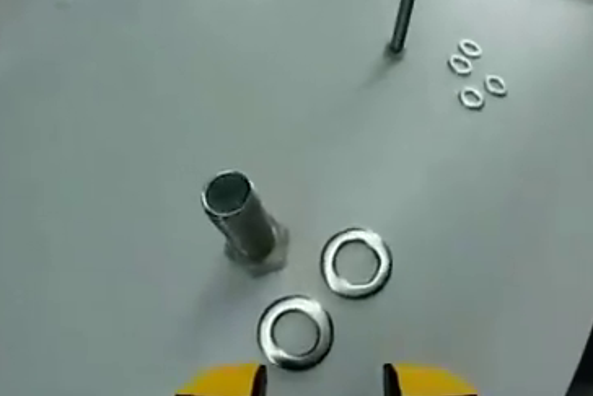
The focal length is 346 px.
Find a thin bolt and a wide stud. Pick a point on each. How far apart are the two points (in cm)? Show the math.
Thin bolt: pixel (403, 18), depth: about 19.0 cm
Wide stud: pixel (242, 217), depth: about 11.3 cm
Offset in the image plane: about 14.8 cm
Depth offset = 19.0 - 11.3 = 7.7 cm
Total distance = sqrt(offset in the image plane^2 + depth offset^2) = sqrt(14.8^2 + 7.7^2) = 16.7 cm
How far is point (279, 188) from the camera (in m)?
0.184
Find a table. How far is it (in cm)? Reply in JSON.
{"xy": [67, 142], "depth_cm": 19.7}
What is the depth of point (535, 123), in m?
0.205
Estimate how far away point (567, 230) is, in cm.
17.6
